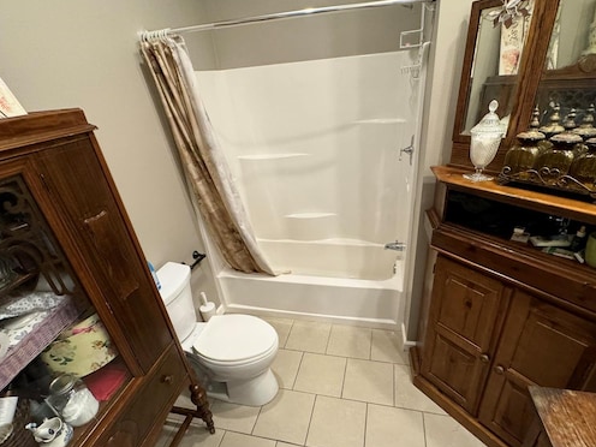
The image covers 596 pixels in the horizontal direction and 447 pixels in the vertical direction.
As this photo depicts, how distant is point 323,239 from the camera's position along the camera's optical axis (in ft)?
7.80

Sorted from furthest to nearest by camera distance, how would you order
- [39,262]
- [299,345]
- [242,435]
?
[299,345]
[242,435]
[39,262]

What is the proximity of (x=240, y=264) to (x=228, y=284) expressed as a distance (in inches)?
7.9

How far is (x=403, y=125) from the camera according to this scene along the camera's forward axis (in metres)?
1.90

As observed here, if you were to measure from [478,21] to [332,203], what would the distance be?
4.64ft

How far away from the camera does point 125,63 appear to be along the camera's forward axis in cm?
135

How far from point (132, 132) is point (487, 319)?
1.69 meters

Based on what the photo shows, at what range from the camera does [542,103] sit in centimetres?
97

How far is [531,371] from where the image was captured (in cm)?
98

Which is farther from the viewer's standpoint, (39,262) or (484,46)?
(484,46)

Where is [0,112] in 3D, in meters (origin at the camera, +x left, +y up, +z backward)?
(0.74, 0.27, -0.78)

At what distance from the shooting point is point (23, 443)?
2.40 feet

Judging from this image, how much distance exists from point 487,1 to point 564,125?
0.48m

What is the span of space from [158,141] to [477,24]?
4.74ft

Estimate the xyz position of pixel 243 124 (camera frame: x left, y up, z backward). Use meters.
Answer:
(0.39, 0.71, -2.17)

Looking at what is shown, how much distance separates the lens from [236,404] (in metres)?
1.53

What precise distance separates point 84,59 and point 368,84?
146cm

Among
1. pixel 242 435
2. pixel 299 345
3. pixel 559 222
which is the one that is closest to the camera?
pixel 559 222

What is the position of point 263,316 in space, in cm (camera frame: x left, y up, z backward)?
(25, -70, -214)

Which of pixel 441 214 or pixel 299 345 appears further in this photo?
pixel 299 345

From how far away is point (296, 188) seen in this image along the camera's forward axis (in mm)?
2281

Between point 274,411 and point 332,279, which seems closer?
point 274,411

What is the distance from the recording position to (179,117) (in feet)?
5.06
